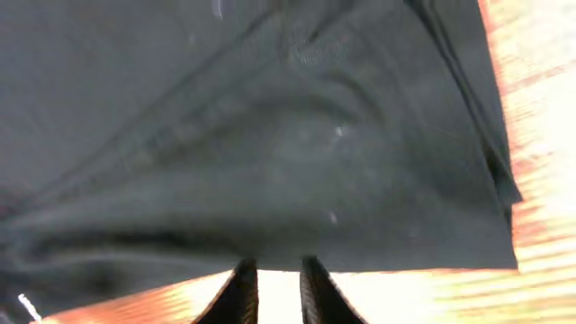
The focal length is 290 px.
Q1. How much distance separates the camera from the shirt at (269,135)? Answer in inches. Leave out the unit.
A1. 6.3

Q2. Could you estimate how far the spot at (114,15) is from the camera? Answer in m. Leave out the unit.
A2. 0.162

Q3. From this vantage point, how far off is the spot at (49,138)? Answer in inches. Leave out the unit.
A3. 8.5

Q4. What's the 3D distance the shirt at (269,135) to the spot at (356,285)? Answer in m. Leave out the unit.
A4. 0.107

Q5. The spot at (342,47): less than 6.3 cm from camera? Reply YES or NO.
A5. NO

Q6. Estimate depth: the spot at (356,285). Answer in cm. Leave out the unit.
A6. 17.9

